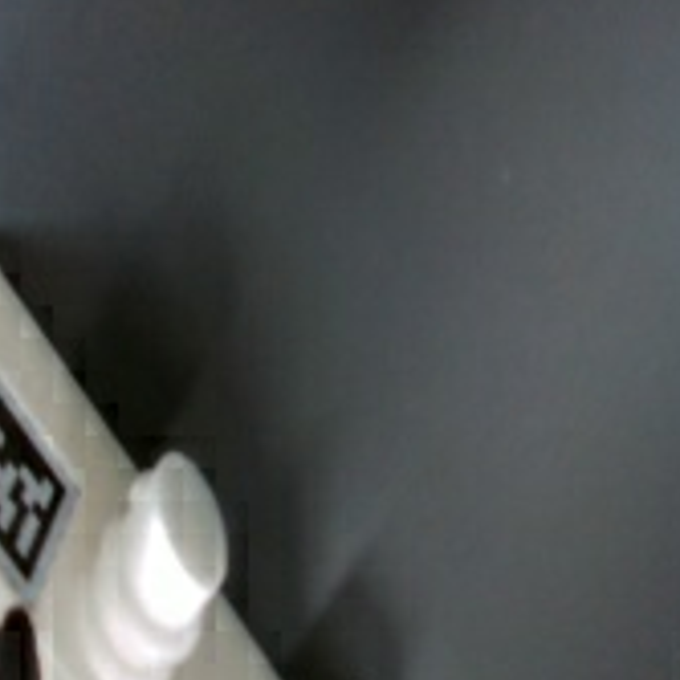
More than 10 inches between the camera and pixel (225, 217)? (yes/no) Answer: no
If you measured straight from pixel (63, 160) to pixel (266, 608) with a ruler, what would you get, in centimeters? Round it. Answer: 9 centimeters
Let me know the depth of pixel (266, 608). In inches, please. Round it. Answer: 7 inches
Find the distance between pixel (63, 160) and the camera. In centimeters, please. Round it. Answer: 15 centimeters
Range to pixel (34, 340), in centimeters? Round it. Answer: 16 centimeters
